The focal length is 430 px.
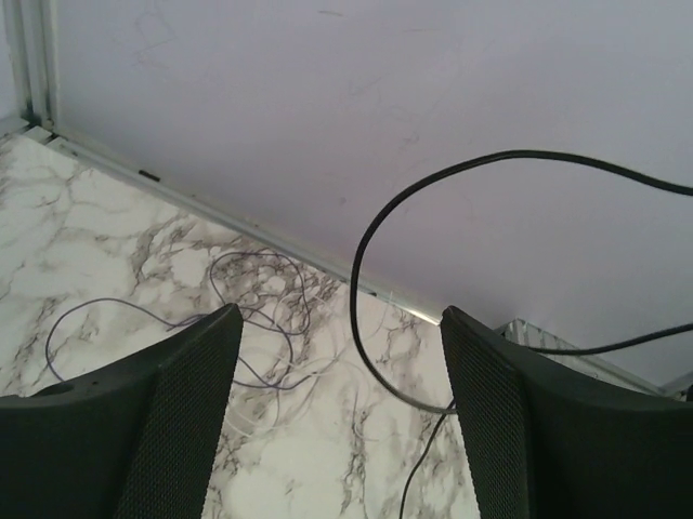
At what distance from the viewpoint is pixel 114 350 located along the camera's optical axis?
0.376 meters

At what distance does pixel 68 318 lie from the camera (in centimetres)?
37.8

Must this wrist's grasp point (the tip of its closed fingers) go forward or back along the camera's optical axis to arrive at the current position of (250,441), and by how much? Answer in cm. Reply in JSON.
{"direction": "forward", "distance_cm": 22.1}

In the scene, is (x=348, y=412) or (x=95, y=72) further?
(x=95, y=72)

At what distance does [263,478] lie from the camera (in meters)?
0.355

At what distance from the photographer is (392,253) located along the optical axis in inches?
23.96

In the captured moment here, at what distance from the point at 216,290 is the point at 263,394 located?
0.127 m

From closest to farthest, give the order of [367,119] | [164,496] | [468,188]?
[164,496] → [367,119] → [468,188]

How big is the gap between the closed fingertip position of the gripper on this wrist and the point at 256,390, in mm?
286

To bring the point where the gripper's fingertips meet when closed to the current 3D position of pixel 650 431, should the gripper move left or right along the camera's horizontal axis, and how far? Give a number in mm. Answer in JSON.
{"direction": "right", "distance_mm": 43}

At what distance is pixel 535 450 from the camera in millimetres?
80

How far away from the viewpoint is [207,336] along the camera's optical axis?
0.391ft

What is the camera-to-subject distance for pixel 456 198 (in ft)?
1.738

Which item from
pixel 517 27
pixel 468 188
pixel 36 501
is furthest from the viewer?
pixel 468 188

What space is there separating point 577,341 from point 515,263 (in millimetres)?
189

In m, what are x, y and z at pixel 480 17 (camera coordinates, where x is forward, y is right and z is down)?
(0.400, 0.128, -0.232)

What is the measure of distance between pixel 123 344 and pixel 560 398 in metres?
0.396

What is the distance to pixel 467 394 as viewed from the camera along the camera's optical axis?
0.123 m

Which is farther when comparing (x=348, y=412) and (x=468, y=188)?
(x=468, y=188)

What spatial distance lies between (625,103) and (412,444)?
0.407 m

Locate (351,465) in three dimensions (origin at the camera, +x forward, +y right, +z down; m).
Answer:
(0.392, 0.005, 0.190)

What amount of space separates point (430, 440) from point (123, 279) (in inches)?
14.01

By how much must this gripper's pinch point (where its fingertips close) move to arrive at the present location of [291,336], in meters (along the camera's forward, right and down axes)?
(0.310, -0.053, 0.064)

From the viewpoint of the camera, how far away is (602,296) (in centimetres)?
58.4

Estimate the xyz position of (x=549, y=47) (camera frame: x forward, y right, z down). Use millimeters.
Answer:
(403, 195, -206)

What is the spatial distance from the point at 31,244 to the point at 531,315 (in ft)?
2.079

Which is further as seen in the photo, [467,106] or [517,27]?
[467,106]
